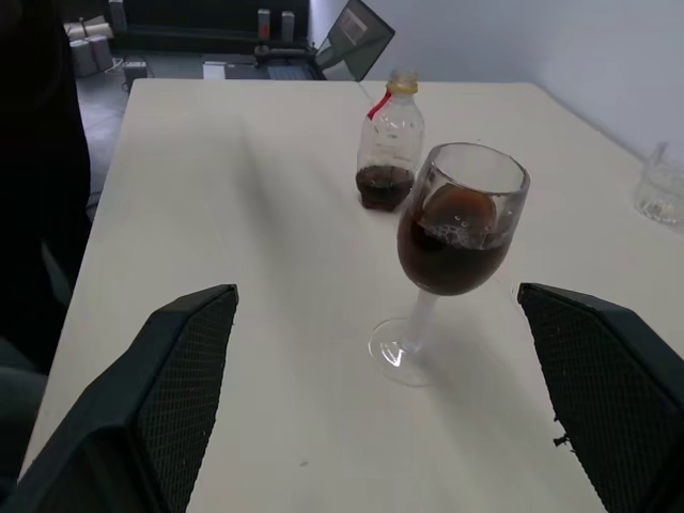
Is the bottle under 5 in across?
yes
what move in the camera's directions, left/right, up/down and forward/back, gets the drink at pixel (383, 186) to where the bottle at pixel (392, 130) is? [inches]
0.3 in right, then 2.1 in up, then 1.3 in back
